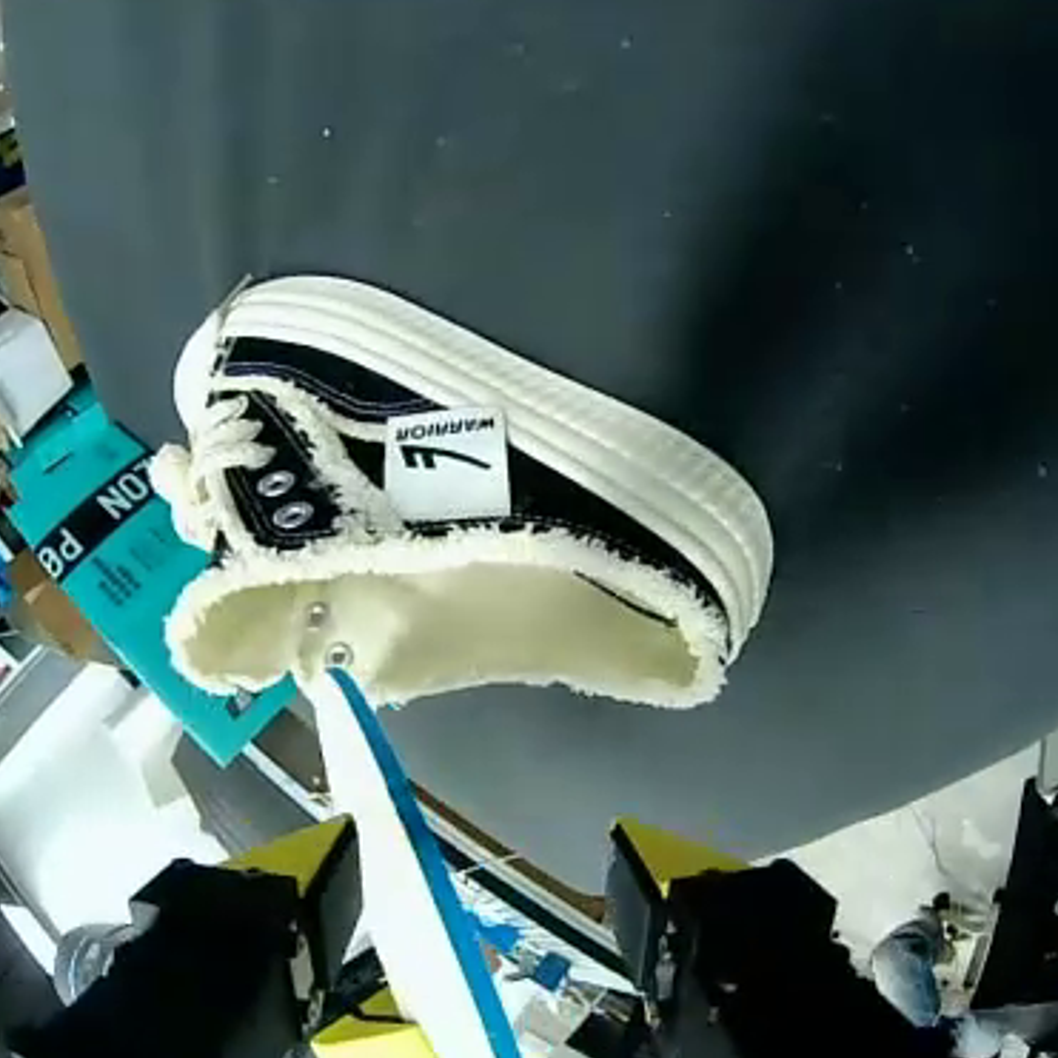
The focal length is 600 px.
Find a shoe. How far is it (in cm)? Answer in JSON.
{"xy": [423, 514], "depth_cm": 15.6}
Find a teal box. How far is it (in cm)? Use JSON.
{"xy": [86, 509], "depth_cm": 45.6}
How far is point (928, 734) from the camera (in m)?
0.169
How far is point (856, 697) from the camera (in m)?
0.183
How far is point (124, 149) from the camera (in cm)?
21.5
